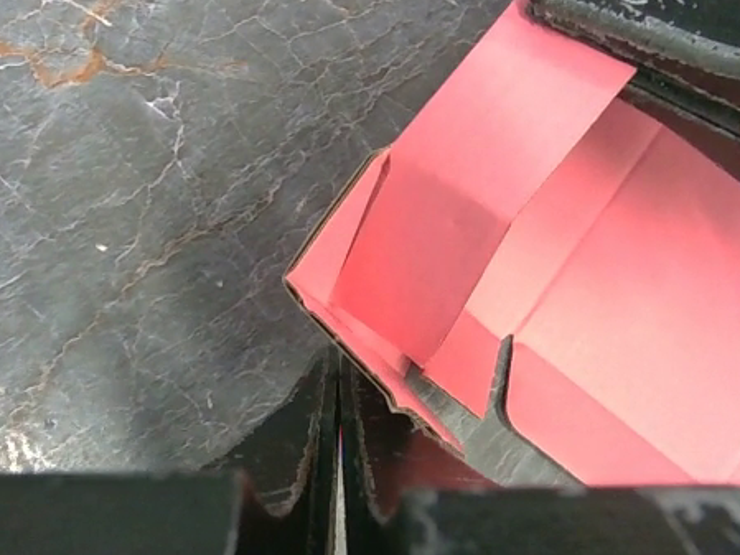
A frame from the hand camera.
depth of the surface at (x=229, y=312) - 6 inches
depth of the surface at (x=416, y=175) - 4 inches
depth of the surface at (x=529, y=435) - 7 inches
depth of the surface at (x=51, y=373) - 6 inches
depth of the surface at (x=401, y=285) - 5 inches
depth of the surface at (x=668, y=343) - 7 inches
